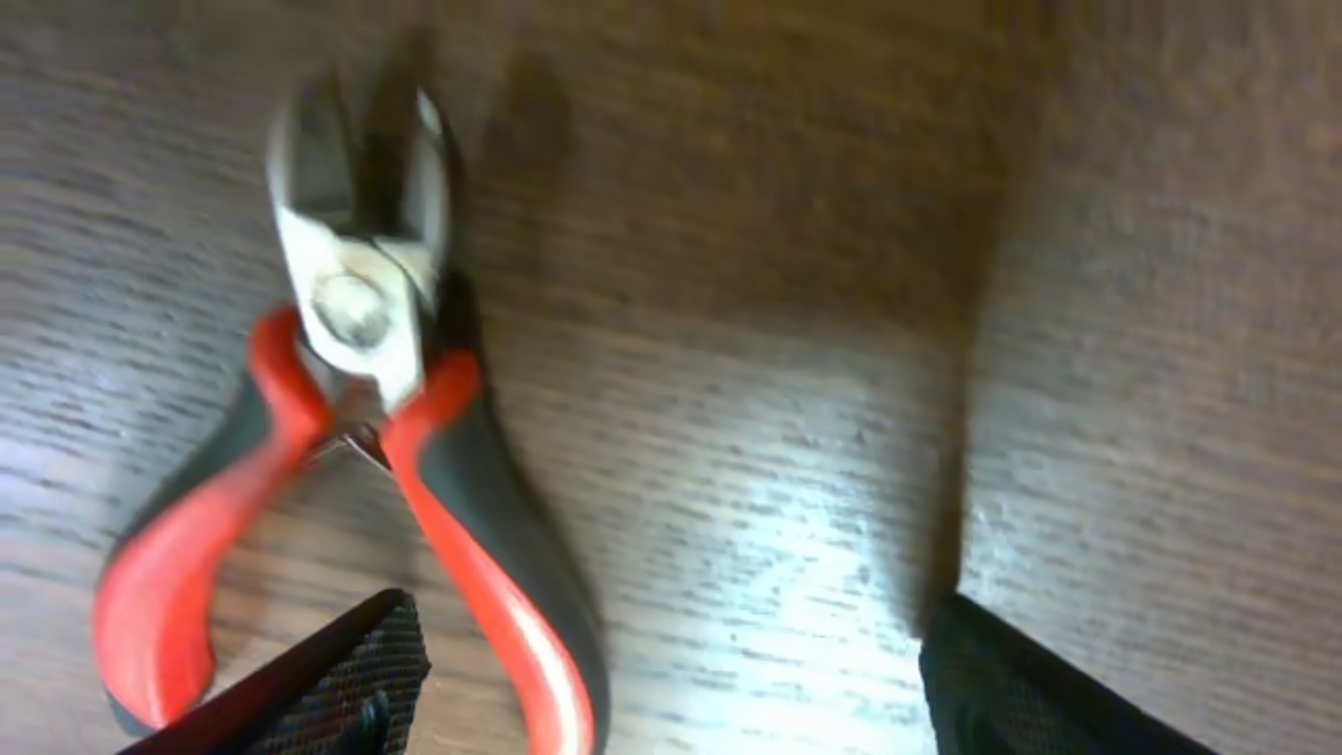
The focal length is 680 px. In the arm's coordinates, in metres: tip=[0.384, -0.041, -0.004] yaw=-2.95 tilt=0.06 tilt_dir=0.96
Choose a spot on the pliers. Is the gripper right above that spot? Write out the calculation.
Pliers: at (361, 187)
Where the gripper would land: (665, 595)
Gap right in the image: about -0.031 m
Gap up in the image: about 0.059 m
Image right, in the arm's axes = (cos(yaw), sin(yaw)) = (cos(-2.95), sin(-2.95)) = (-0.982, -0.190)
Image up, in the arm's axes = (-sin(yaw), cos(yaw)) = (0.190, -0.982)
Move = gap right * image right + gap up * image up = -0.031 * (-0.982, -0.190) + 0.059 * (0.190, -0.982) = (0.042, -0.052) m
New position = tip + move = (0.384, -0.041) + (0.042, -0.052) = (0.426, -0.093) m
Length of the move = sqrt(0.042^2 + (-0.052)^2) = 0.067 m
Lined up (within 0.02 m)? 0.067 >= 0.02, so no
